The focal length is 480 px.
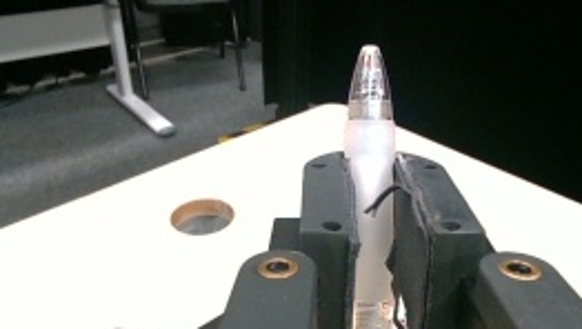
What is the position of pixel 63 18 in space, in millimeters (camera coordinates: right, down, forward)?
(-852, -548, 1888)

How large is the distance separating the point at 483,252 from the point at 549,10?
89.8 cm

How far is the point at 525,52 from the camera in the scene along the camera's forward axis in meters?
0.872

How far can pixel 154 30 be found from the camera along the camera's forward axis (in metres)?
2.506

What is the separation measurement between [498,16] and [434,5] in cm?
16.3

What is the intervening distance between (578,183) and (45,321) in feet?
2.880

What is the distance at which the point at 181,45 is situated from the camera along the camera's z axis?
8.572 ft

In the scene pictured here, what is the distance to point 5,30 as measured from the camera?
70.10 inches

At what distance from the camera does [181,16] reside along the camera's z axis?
2538 mm

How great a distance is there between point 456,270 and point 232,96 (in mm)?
2143

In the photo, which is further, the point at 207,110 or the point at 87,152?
the point at 207,110

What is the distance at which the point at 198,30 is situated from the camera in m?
2.603

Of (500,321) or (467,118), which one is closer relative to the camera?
(500,321)

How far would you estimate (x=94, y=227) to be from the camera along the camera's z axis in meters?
0.373

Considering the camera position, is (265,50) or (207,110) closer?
(265,50)

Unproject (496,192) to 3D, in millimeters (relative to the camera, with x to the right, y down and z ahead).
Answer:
(185, 25, 419)

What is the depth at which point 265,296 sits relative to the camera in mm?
64
